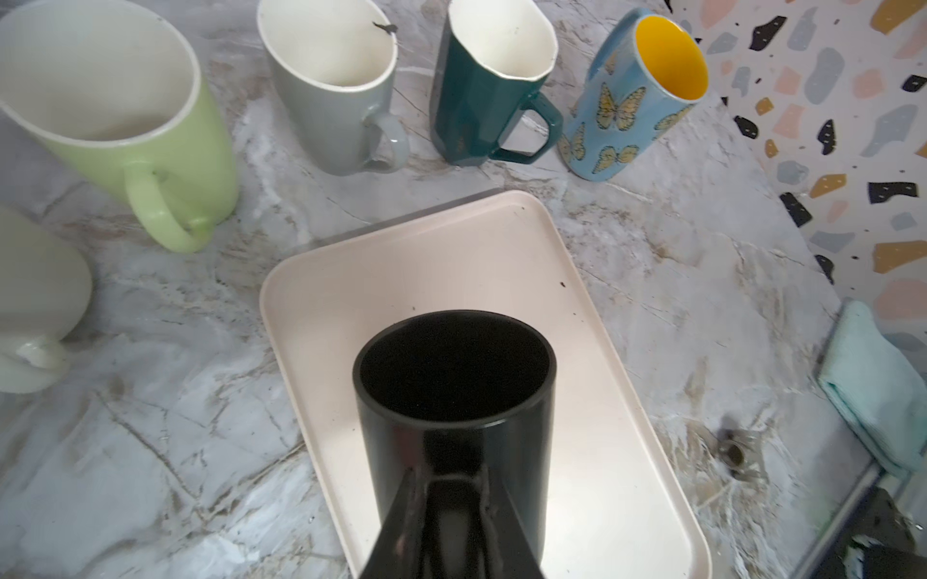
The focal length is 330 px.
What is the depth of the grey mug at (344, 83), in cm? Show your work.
Real size: about 7.4 cm
Endpoints: (277, 90), (394, 78)
Size in pixels = sqrt((394 - 277)^2 + (90 - 78)^2) = 118 px
Depth = focal length * real size / size in pixels = 330 * 7.4 / 118 = 20.7 cm
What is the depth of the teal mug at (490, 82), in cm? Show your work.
Real size: about 8.5 cm
Endpoints: (433, 82), (544, 82)
Size in pixels = 544 - 433 = 111 px
Depth = focal length * real size / size in pixels = 330 * 8.5 / 111 = 25.3 cm
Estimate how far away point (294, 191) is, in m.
0.27
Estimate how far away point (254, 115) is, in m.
0.28
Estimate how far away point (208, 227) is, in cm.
23.5
